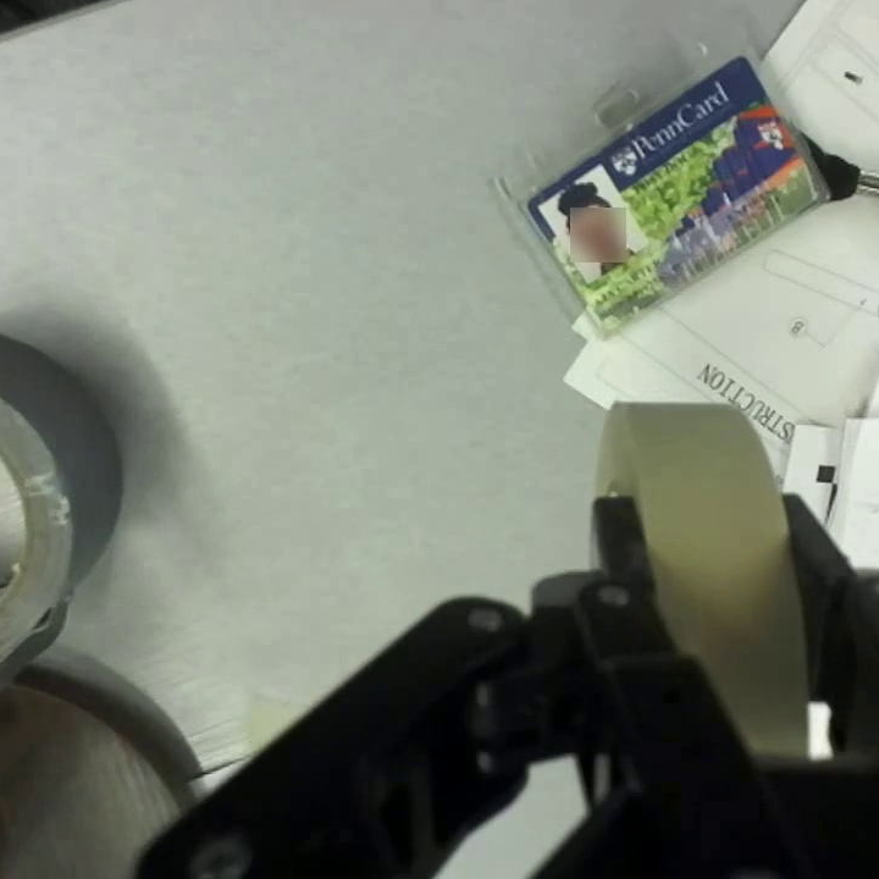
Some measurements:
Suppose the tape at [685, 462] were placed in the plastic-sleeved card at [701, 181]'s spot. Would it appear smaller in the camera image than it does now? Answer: Yes
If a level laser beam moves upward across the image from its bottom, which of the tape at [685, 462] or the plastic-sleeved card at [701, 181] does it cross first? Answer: The tape
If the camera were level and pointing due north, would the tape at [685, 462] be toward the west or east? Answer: East
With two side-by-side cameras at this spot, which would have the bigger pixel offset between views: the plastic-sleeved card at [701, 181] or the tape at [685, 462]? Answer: The tape
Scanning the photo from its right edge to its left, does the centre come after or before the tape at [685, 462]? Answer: After
